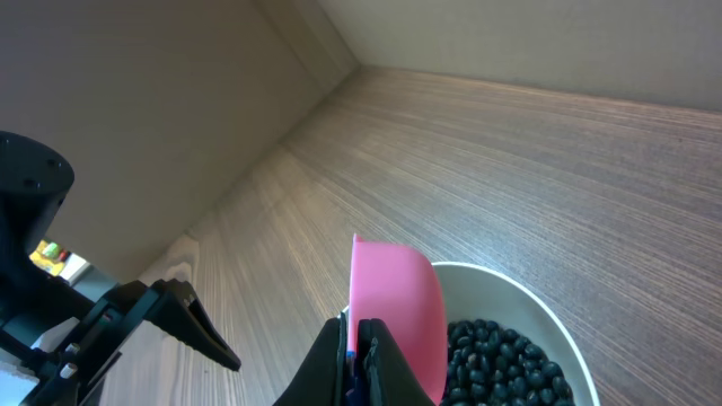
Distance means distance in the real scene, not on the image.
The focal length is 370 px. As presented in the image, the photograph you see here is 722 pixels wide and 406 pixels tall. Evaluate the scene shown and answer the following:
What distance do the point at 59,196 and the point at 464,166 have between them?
375mm

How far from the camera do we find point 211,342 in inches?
9.81

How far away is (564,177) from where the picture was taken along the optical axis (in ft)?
1.12

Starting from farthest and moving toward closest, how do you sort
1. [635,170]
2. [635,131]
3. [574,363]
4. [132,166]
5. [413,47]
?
[132,166], [413,47], [635,131], [635,170], [574,363]

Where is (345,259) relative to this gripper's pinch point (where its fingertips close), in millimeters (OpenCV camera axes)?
(-14, 36, 354)

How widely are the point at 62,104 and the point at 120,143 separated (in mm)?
112

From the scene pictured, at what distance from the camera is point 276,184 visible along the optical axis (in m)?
0.72

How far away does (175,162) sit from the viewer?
2.577 feet

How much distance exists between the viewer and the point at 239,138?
2.701 ft

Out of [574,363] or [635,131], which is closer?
[574,363]

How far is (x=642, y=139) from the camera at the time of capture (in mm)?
318

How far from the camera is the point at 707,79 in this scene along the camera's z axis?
286 millimetres

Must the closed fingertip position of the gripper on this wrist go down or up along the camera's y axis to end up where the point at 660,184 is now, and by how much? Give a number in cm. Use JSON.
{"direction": "up", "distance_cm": 4.9}

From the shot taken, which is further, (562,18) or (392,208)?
(392,208)

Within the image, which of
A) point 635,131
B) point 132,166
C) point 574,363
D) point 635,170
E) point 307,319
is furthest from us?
point 132,166

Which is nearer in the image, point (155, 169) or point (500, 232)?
point (500, 232)

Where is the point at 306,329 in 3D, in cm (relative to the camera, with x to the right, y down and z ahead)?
(-5.8, 14.5, 41.5)

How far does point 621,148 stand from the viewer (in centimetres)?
32.5

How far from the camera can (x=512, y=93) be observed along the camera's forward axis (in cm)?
46.5

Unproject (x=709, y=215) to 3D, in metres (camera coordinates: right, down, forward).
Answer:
(0.244, 0.010, 0.252)

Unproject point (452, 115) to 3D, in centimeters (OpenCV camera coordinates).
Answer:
(13.4, -12.1, 51.2)

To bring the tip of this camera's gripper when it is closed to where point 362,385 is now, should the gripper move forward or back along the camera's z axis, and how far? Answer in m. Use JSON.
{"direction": "back", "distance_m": 0.017}

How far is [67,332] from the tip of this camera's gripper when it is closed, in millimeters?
217

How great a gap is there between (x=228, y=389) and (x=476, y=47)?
20.92 inches

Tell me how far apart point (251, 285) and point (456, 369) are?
0.38m

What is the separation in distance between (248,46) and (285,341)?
61.2 centimetres

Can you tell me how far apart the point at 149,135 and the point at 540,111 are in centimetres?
72.0
